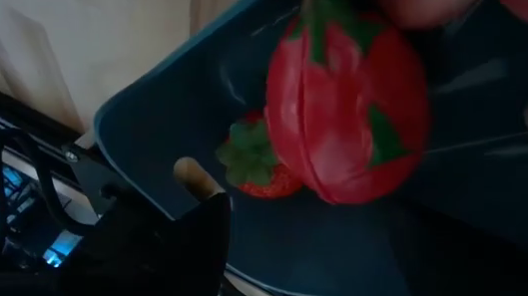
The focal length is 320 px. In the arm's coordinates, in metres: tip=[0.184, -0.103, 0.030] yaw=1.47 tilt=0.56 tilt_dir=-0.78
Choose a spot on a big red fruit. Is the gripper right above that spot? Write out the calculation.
Big red fruit: pixel (346, 102)
Going straight down, the gripper lands at: (340, 132)
Offset right in the image ≈ 0.007 m
Offset up in the image ≈ 0.045 m
Image right, in the arm's axes = (cos(yaw), sin(yaw)) = (cos(1.47), sin(1.47)) = (0.101, 0.995)
Image up, in the arm's axes = (-sin(yaw), cos(yaw)) = (-0.995, 0.101)
Move = offset right × image right + offset up × image up = 0.007 × (0.101, 0.995) + 0.045 × (-0.995, 0.101) = (-0.044, 0.012) m
Target = tip + move = (0.184, -0.103) + (-0.044, 0.012) = (0.140, -0.091) m
Length of the move = √((-0.044)² + 0.012²) = 0.046 m
Lined up (within 0.02 m)? 0.046 ≥ 0.02, so no
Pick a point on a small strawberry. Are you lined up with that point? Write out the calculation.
Small strawberry: pixel (257, 166)
Going straight down, the gripper lands at: (340, 132)
Offset right in the image ≈ -0.023 m
Offset up in the image ≈ 0.003 m
Image right, in the arm's axes = (cos(yaw), sin(yaw)) = (cos(1.47), sin(1.47)) = (0.101, 0.995)
Image up, in the arm's axes = (-sin(yaw), cos(yaw)) = (-0.995, 0.101)
Move = offset right × image right + offset up × image up = -0.023 × (0.101, 0.995) + 0.003 × (-0.995, 0.101) = (-0.005, -0.023) m
Target = tip + move = (0.184, -0.103) + (-0.005, -0.023) = (0.179, -0.126) m
Length of the move = √((-0.005)² + (-0.023)²) = 0.024 m
Lined up (within 0.02 m)? 0.024 ≥ 0.02, so no
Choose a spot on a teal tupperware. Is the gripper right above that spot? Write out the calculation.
Teal tupperware: pixel (156, 102)
Going straight down, the gripper lands at: (340, 132)
Offset right in the image ≈ -0.065 m
Offset up in the image ≈ 0.020 m
Image right, in the arm's axes = (cos(yaw), sin(yaw)) = (cos(1.47), sin(1.47)) = (0.101, 0.995)
Image up, in the arm's axes = (-sin(yaw), cos(yaw)) = (-0.995, 0.101)
Move = offset right × image right + offset up × image up = -0.065 × (0.101, 0.995) + 0.020 × (-0.995, 0.101) = (-0.026, -0.063) m
Target = tip + move = (0.184, -0.103) + (-0.026, -0.063) = (0.158, -0.166) m
Length of the move = √((-0.026)² + (-0.063)²) = 0.068 m
Lined up (within 0.02 m)? 0.068 ≥ 0.02, so no
